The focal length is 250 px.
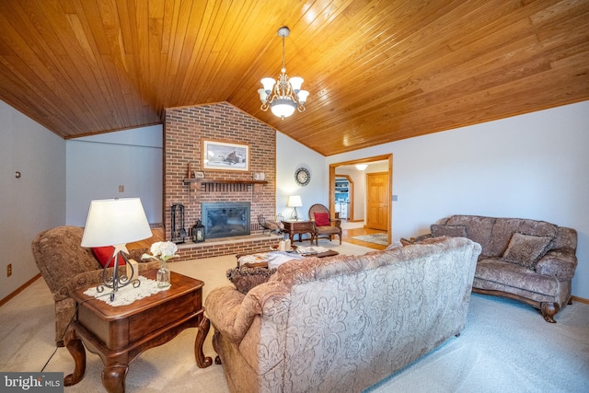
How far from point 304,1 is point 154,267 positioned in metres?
2.87

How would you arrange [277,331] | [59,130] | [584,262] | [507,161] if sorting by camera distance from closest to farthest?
1. [277,331]
2. [584,262]
3. [507,161]
4. [59,130]

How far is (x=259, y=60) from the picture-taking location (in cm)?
336

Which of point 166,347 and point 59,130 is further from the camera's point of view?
point 59,130

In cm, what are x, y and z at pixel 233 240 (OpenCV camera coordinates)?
(-124, 89, 498)

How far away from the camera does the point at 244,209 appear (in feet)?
17.9

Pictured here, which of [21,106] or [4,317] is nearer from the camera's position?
[4,317]

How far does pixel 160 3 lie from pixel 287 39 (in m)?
1.40

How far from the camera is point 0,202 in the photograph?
2617 mm

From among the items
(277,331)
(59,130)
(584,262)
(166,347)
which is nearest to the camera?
(277,331)

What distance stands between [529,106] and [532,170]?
0.83 m

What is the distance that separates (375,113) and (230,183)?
10.3 feet

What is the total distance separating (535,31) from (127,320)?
3.83 m

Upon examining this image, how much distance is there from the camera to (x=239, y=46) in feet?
9.71

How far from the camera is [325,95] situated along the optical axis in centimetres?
400

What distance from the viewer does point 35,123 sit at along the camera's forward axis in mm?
3447

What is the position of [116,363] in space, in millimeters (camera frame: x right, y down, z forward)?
(-914, 855, 1266)

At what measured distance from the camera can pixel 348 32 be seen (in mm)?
2674

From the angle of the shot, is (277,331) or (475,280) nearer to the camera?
(277,331)

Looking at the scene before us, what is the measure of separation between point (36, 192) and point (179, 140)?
2190 millimetres

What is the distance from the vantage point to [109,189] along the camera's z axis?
16.9 feet

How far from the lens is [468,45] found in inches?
98.4

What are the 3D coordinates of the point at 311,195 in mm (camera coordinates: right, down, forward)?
(457, -25, 6609)
